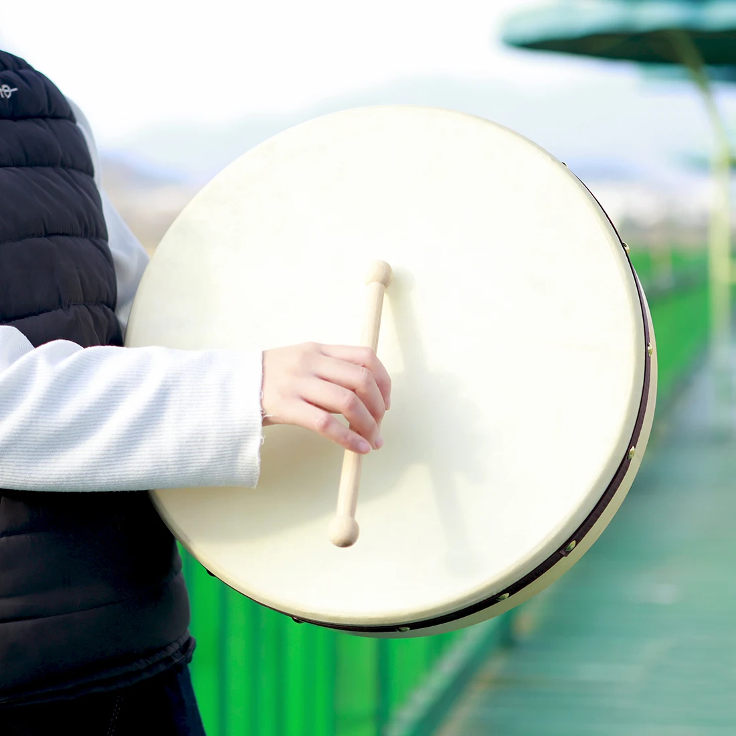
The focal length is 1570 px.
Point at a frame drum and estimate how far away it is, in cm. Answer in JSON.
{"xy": [447, 348], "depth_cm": 133.2}
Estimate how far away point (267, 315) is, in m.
1.37
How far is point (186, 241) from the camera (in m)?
1.42
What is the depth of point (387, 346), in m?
1.34
